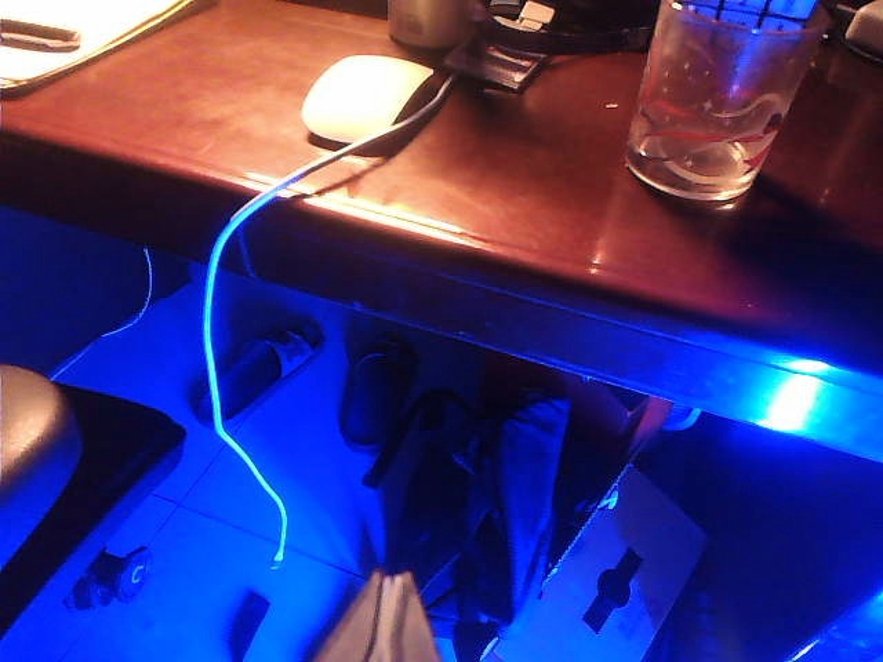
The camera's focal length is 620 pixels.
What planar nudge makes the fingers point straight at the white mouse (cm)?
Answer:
5.3 centimetres left; 1.8 centimetres up
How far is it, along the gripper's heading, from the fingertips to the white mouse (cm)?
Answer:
about 33.6 centimetres
